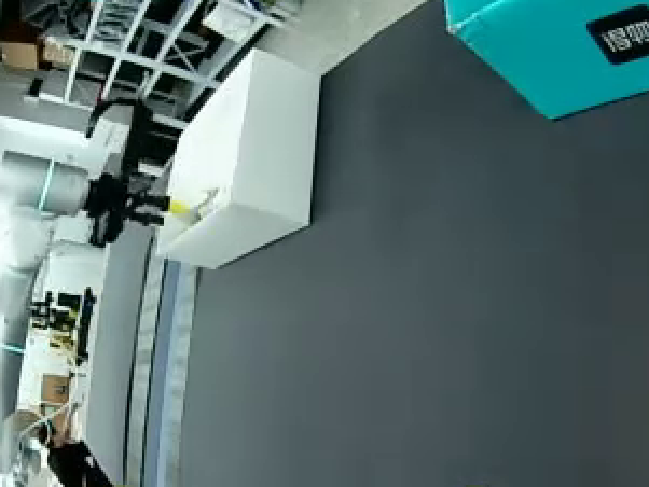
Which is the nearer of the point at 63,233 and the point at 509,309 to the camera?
the point at 509,309

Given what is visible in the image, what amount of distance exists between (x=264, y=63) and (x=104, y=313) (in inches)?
78.52

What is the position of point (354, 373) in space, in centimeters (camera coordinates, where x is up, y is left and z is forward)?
(-16.1, -3.8, 54.5)

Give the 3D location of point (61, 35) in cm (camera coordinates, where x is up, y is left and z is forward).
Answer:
(198.6, 224.2, 324.7)

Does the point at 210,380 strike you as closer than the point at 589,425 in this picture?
No

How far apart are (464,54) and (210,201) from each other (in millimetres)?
437

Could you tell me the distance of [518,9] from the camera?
0.928 ft

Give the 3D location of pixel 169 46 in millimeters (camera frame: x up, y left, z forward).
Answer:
(1871, 1361, 3722)

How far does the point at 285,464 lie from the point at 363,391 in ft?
0.651

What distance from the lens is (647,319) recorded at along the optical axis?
0.934ft

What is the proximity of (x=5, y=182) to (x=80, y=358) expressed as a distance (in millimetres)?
3301

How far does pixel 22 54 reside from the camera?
3.731m

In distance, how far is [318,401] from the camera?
0.587 meters

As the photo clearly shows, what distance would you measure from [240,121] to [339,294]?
1.022 ft

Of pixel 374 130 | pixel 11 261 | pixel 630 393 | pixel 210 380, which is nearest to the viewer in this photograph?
pixel 630 393

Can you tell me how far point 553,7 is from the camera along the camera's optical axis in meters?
0.271

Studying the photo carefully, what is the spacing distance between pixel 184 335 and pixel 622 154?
3.314ft

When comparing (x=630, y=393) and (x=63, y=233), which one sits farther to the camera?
(x=63, y=233)

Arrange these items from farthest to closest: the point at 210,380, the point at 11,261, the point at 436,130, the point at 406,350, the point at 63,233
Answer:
1. the point at 63,233
2. the point at 210,380
3. the point at 11,261
4. the point at 436,130
5. the point at 406,350

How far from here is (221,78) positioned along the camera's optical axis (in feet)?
13.604

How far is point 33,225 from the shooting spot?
2.279 ft

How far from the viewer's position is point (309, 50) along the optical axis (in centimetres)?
279.2

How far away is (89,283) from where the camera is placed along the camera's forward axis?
378.2cm
